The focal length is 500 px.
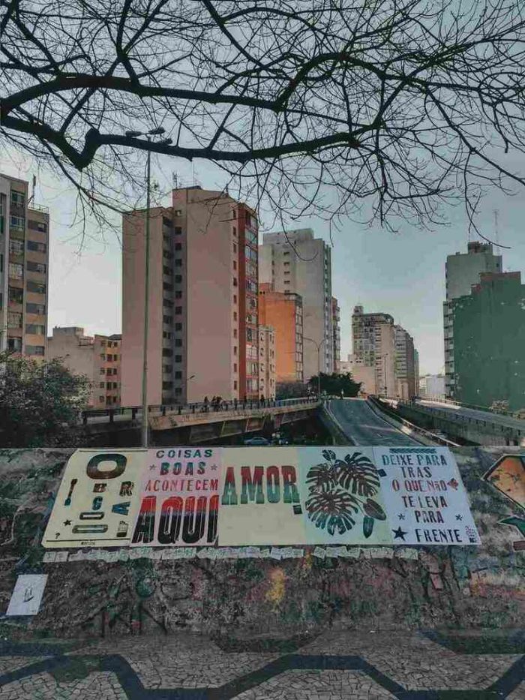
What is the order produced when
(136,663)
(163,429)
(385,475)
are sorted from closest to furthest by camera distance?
(136,663), (385,475), (163,429)

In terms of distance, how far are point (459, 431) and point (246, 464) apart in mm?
41787

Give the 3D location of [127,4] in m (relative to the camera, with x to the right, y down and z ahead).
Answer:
(-1.01, -2.58, 3.71)

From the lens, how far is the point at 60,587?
4.73 m

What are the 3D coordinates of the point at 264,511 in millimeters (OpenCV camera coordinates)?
(20, 1718, 5281)

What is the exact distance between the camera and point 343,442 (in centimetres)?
3341

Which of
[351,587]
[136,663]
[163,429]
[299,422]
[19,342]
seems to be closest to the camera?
[136,663]

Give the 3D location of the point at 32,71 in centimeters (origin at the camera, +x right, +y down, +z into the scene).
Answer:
(-201, -243, 433)

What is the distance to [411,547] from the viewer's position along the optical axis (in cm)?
502

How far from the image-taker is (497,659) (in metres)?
4.02

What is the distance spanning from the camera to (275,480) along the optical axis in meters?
5.57

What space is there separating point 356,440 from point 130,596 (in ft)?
95.3

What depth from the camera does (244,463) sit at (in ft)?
18.7

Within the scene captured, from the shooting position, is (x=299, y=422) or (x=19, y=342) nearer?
(x=19, y=342)

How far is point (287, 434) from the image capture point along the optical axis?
190 feet

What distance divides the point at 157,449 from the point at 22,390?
11.8 meters

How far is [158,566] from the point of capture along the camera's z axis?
4.82 meters

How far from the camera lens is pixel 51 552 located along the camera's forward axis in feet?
16.3

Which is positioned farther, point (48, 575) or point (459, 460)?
point (459, 460)

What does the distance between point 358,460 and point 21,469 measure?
3.88 metres

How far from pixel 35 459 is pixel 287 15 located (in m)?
5.13

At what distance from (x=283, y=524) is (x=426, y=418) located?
5677 centimetres

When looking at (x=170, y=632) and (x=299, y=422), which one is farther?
(x=299, y=422)
